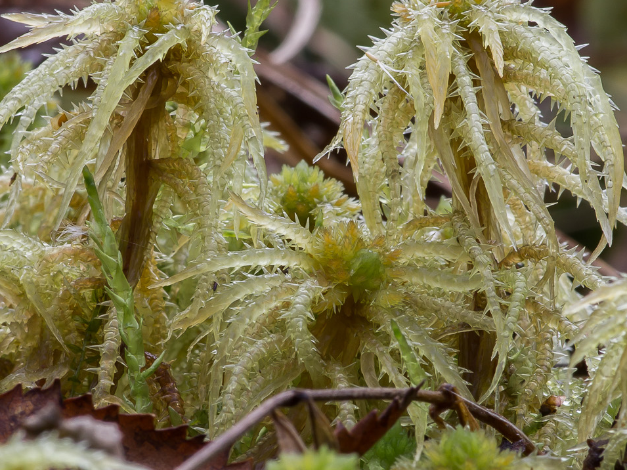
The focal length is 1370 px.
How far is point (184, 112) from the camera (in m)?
0.09
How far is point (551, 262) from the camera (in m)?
0.09
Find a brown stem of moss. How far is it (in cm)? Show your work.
Location: (140, 188)
Endpoints: (131, 283), (155, 65)
Size in the image = √((155 − 131)² + (283 − 65)²) = 219 px
Actual size ≈ 1.5 cm
Distance = focal length × actual size / size in the image = 1370 × 1.5 / 219 = 9.4 cm
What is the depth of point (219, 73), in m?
0.09
